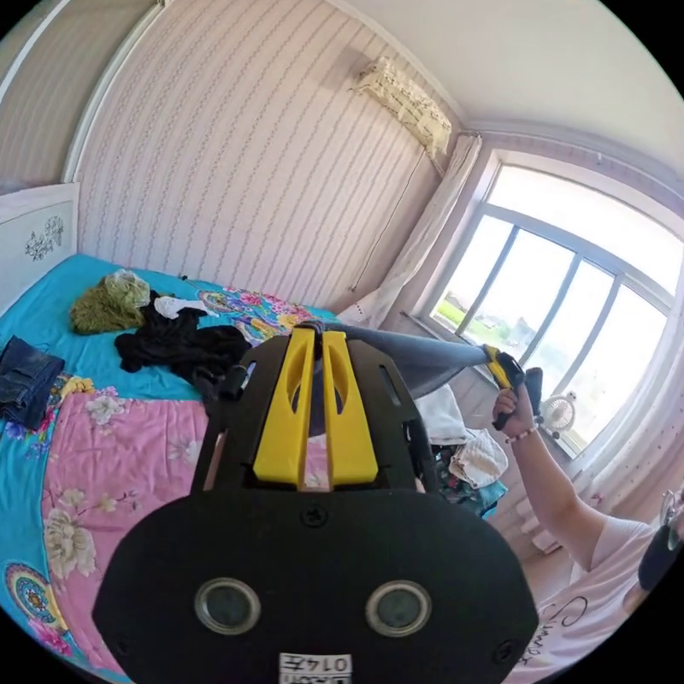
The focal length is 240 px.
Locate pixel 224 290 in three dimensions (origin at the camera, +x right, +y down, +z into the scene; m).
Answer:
(-0.813, -0.354, 1.512)

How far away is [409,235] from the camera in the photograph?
7.129ft

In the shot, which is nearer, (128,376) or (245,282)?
(128,376)

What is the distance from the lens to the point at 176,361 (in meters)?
0.759

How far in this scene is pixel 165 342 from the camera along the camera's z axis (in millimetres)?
799

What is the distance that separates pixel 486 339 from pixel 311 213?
1728 mm

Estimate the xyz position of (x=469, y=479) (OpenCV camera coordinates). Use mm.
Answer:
(471, 501, 732)

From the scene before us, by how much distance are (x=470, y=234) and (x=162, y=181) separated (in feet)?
8.169

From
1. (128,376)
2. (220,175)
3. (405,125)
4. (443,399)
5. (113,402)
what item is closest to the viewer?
(113,402)

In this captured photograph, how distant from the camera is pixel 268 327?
1385mm

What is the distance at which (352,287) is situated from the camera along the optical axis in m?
2.220

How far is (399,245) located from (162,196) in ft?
6.716

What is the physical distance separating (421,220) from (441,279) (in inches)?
22.98

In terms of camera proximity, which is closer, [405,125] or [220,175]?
[220,175]

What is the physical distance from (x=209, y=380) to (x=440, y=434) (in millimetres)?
853

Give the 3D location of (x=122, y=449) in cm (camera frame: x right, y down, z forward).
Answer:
(-56.1, 29.3, 42.4)

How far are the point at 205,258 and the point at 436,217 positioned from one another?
1926 mm

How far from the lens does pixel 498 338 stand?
1.747 meters

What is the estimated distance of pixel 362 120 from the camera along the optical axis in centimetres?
134.6

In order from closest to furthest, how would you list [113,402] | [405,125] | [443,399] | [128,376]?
1. [113,402]
2. [128,376]
3. [443,399]
4. [405,125]

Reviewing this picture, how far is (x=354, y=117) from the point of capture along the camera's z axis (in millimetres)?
1304

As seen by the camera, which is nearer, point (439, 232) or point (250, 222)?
point (250, 222)

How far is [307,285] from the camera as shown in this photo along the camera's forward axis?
1.971 meters
